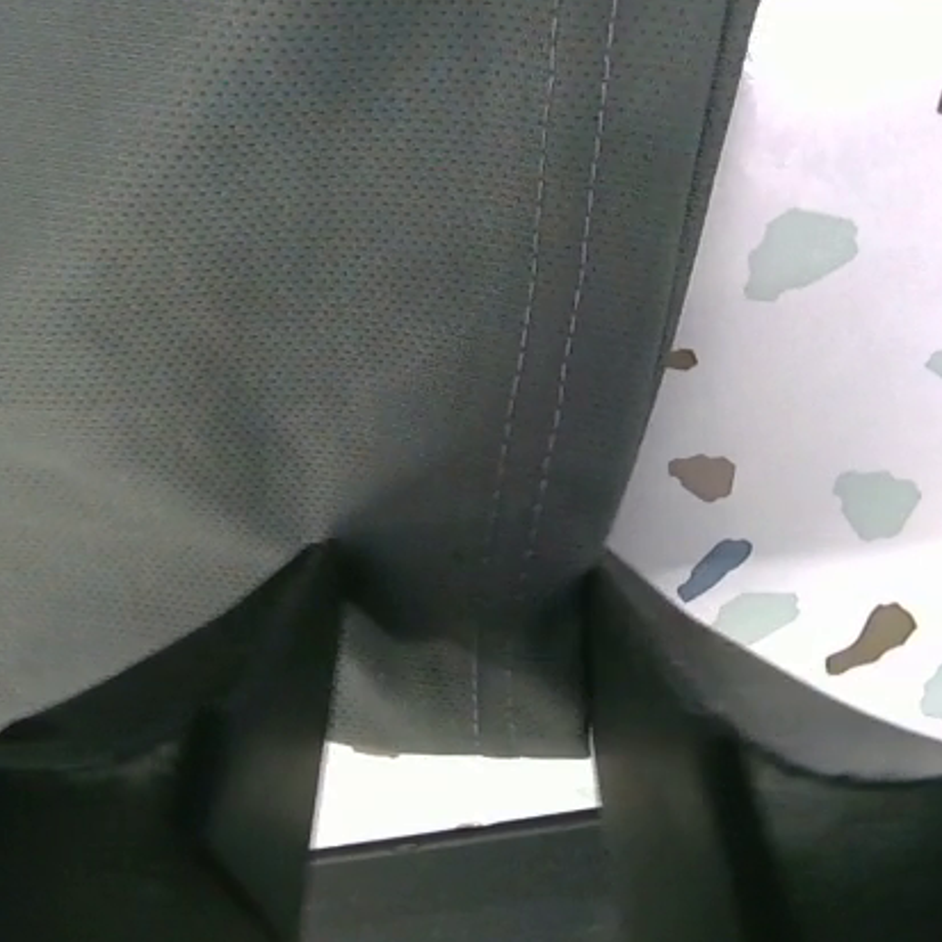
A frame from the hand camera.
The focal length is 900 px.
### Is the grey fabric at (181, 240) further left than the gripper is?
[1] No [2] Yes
[2] Yes

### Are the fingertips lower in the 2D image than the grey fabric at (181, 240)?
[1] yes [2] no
[1] yes

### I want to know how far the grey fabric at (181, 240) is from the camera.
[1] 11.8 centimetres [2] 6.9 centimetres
[1] 11.8 centimetres

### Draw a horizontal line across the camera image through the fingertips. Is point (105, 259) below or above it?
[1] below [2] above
[2] above

